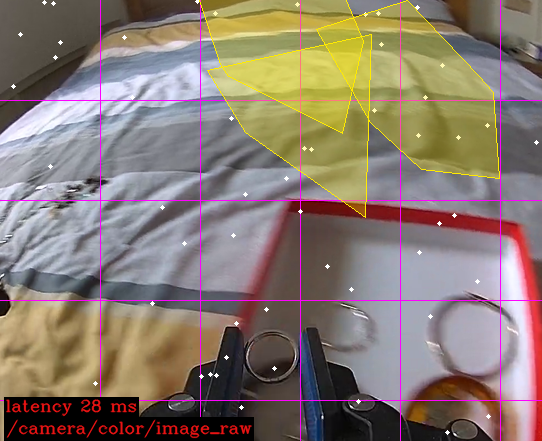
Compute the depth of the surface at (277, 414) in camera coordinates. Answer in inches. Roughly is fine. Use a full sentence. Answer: Seen from the camera, the surface at (277, 414) lies at a depth of 8 in.
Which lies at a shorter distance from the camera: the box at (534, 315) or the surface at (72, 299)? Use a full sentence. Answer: Out of the box at (534, 315) and the surface at (72, 299), closest to the camera is the box at (534, 315).
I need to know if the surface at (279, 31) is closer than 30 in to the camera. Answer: No
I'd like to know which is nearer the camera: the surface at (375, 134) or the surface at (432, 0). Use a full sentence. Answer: Looking at the surface at (375, 134) and the surface at (432, 0), what sits nearer the lens is the surface at (375, 134).
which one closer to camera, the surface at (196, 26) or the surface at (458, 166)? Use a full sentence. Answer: Measured from the camera, the closer of the surface at (196, 26) and the surface at (458, 166) is the surface at (458, 166).
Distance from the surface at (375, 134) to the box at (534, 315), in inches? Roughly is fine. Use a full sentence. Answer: The actual distance between the box at (534, 315) and the surface at (375, 134) is close to 12 in.
